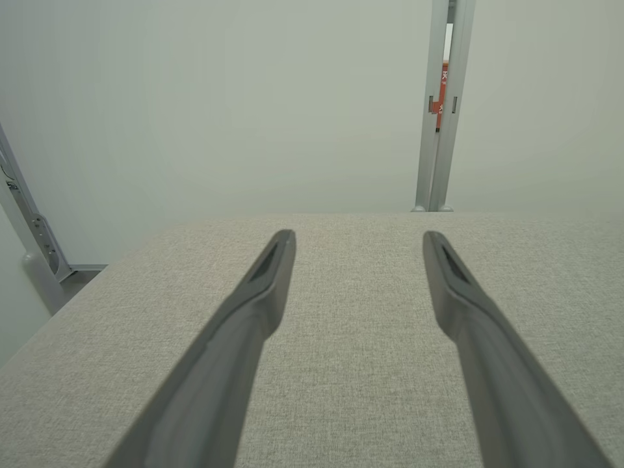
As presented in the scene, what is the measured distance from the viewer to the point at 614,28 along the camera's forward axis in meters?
0.528

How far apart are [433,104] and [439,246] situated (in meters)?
0.667

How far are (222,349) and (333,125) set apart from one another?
689 mm

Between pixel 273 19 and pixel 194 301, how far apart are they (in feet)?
1.843

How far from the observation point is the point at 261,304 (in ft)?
0.259

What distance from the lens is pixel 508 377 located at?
0.187 ft

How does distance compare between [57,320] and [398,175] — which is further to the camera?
[398,175]

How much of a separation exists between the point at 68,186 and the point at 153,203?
0.215 metres

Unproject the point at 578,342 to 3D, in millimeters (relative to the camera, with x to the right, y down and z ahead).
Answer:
(217, 89, 232)

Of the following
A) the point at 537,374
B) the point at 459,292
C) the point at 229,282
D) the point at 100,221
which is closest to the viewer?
the point at 537,374

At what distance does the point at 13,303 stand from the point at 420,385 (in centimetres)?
79.8

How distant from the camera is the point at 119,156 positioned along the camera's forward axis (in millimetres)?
791

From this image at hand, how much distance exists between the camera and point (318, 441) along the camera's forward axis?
202 millimetres

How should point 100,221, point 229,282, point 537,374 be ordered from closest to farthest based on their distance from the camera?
point 537,374
point 229,282
point 100,221

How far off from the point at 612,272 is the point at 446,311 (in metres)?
0.359

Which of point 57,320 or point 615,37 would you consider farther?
point 615,37

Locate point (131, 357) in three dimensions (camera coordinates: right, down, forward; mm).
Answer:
(-148, 102, 279)

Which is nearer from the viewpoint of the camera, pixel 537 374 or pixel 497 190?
pixel 537 374

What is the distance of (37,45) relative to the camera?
681 millimetres

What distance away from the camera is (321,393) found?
227 mm

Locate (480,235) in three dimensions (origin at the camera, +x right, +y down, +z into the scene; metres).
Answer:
(0.218, 0.002, 0.385)

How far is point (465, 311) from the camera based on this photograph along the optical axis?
2.87 inches

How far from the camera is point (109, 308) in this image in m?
0.343
